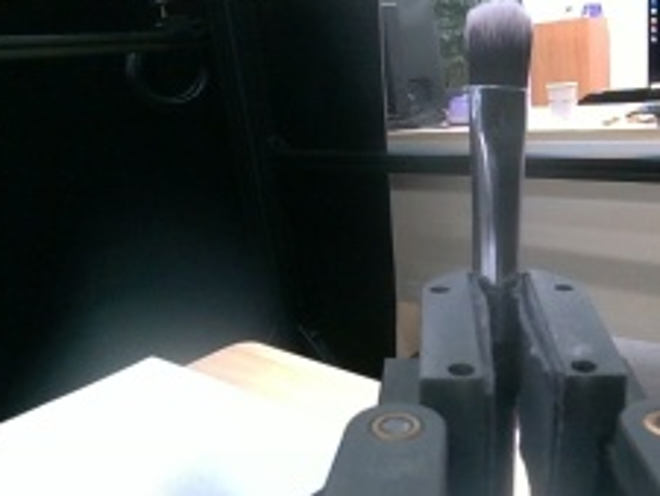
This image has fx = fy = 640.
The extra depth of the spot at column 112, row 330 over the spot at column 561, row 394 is 1.39 m.
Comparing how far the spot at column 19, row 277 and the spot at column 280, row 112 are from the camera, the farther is the spot at column 280, row 112.
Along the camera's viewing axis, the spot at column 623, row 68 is 2.53 m out.
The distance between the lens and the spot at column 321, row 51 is 1.41 m.
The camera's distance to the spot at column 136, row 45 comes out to 1.48 m.
